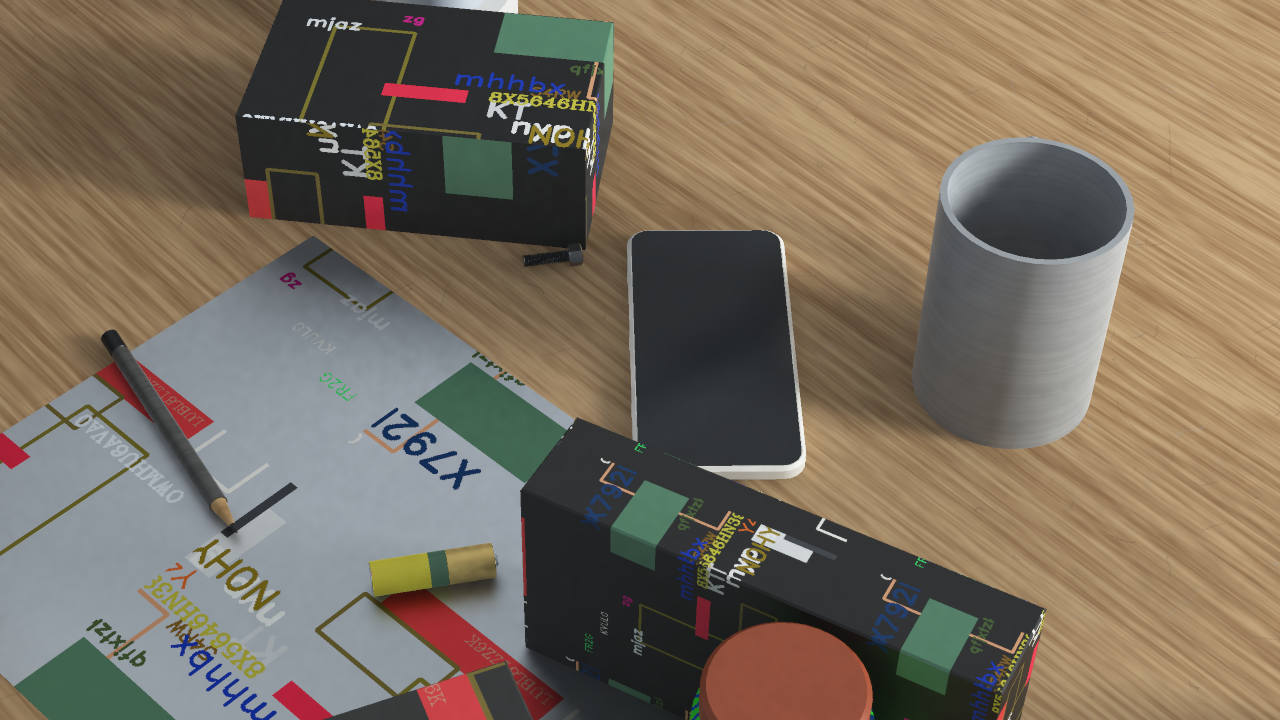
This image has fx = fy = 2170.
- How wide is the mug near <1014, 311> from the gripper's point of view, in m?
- 0.077 m.
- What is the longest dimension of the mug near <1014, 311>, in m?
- 0.133 m.
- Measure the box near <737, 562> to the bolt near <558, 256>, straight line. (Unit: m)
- 0.279 m.
